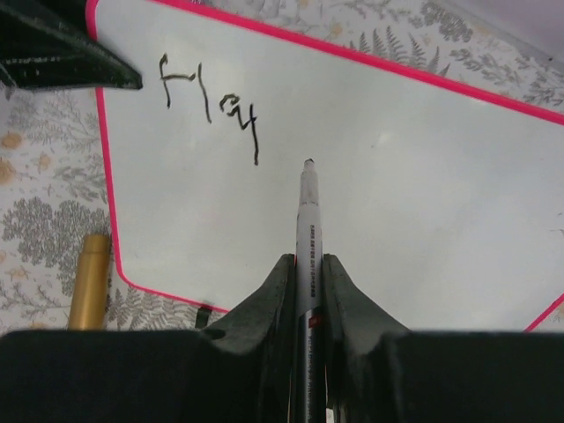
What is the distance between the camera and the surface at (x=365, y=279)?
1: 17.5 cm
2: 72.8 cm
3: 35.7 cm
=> 3: 35.7 cm
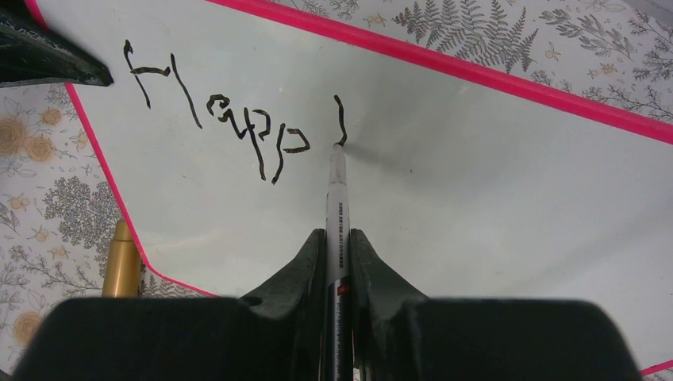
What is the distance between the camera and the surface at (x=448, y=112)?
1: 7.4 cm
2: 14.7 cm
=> 2: 14.7 cm
